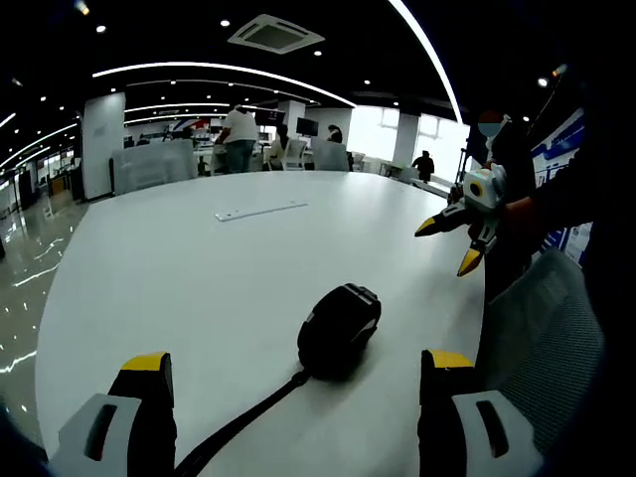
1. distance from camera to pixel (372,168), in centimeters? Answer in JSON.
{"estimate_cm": 516.6}
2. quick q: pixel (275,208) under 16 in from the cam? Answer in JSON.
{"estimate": false}
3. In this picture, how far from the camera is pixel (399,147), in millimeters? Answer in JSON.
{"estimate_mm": 5005}
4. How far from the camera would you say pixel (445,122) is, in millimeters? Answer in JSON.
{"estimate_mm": 3851}
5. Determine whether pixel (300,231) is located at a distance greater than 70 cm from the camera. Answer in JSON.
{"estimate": false}
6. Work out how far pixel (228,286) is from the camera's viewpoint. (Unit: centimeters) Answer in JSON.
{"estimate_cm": 28.2}
